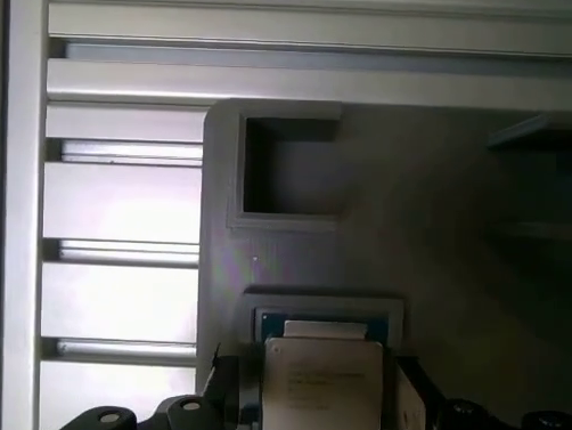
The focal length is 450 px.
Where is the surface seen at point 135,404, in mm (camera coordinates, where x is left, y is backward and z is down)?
(61, -178, 77)

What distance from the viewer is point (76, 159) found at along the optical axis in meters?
0.179

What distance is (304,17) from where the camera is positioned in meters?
0.178

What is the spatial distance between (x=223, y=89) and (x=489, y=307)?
0.133 m

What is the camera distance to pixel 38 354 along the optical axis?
0.581ft

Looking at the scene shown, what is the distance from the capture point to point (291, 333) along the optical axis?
15.8 centimetres

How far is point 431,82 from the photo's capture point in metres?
0.177

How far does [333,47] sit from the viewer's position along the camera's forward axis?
0.178 metres

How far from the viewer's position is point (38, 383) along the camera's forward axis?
177 millimetres

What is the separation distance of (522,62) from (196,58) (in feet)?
0.420

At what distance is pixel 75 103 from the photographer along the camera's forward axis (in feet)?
0.583

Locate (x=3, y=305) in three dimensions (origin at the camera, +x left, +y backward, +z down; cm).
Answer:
(11.3, -17.7, 3.6)

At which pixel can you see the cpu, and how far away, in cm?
(323,394), 15.5 cm

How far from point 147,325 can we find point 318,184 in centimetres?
8.8

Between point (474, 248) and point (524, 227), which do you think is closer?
point (524, 227)

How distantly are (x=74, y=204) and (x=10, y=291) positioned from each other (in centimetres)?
4.4

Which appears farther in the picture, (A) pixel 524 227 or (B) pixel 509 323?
(B) pixel 509 323
